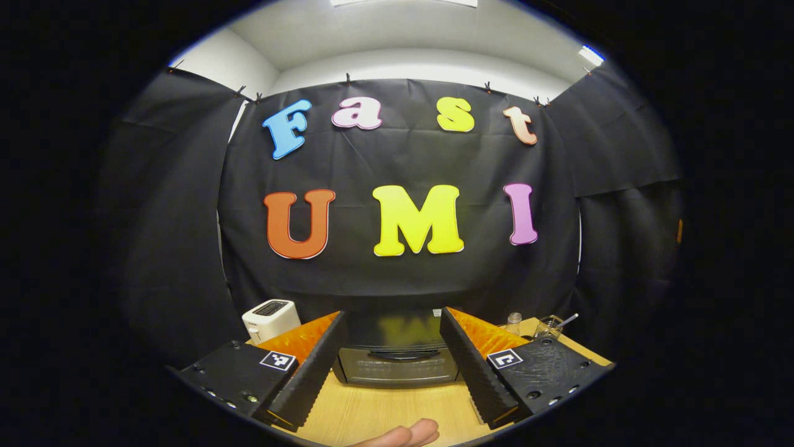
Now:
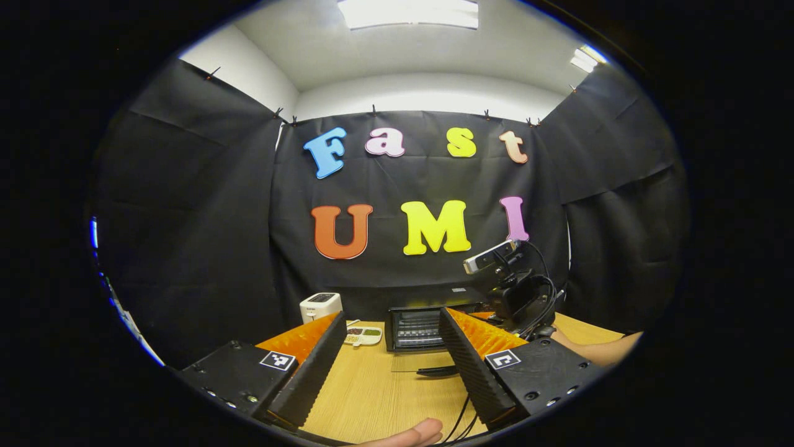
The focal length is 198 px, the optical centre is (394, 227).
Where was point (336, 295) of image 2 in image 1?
[289, 305]
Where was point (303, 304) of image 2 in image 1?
[245, 317]
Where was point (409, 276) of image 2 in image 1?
[382, 283]
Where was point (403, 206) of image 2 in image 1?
[376, 191]
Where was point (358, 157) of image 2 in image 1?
[322, 131]
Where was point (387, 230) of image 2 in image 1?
[353, 223]
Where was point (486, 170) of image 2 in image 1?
[486, 149]
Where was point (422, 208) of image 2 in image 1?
[401, 195]
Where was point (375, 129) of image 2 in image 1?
[347, 99]
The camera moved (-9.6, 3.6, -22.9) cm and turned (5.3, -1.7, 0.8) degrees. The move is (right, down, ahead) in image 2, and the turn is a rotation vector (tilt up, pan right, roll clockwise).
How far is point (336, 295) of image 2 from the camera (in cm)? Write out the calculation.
Match in image 1: (289, 305)
Lens distortion: too large to triangulate
Depth ≈ 72.3 cm
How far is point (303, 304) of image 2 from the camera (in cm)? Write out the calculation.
Match in image 1: (245, 317)
Lens distortion: too large to triangulate
Depth ≈ 60.6 cm
